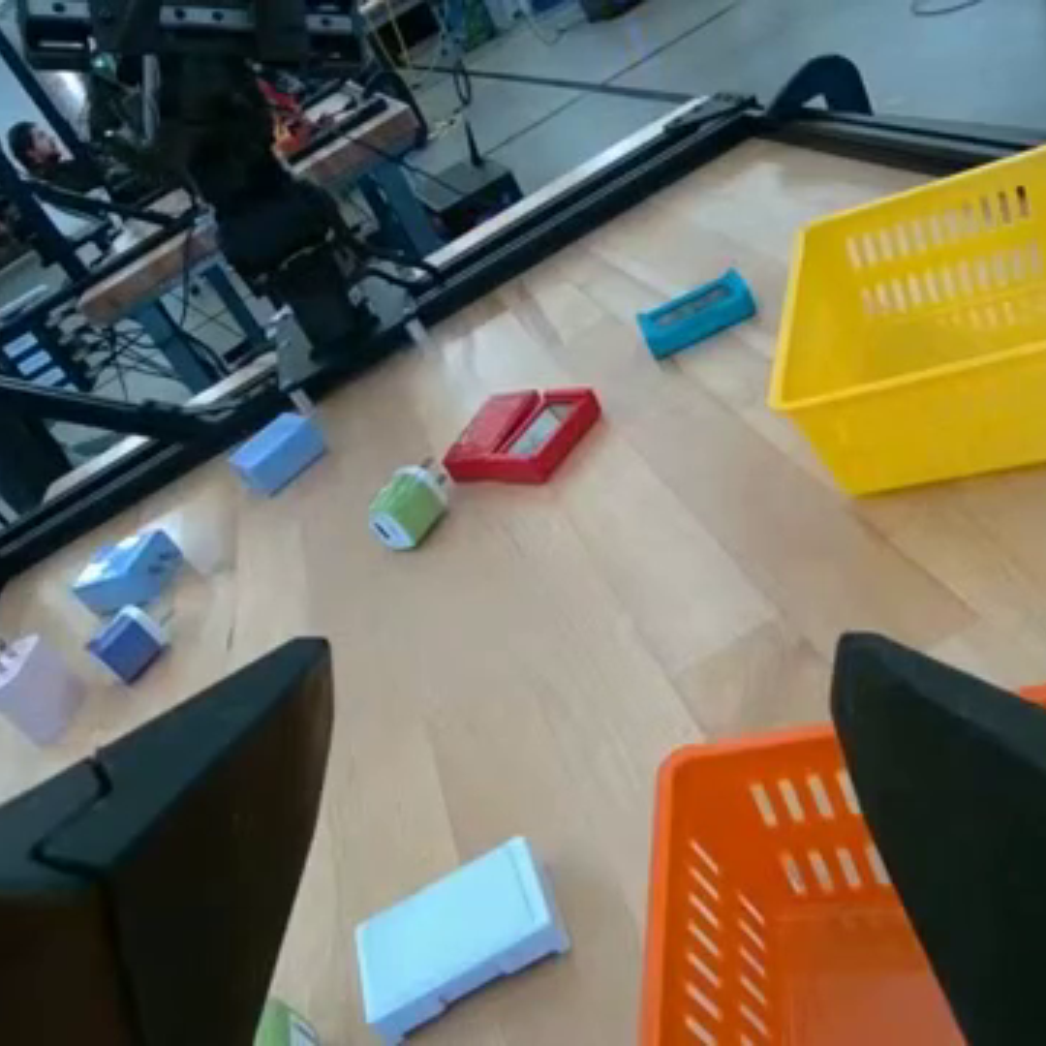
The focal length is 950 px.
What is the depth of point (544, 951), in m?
0.272
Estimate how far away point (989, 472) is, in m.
0.342
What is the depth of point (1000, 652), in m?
0.283
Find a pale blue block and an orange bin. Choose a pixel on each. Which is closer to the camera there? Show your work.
Pale blue block: pixel (472, 928), depth ~ 27.6 cm
Orange bin: pixel (783, 948), depth ~ 24.4 cm
Compare the depths: 24.4 < 27.6
Closer: orange bin
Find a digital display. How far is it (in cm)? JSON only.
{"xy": [544, 425], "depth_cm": 50.7}
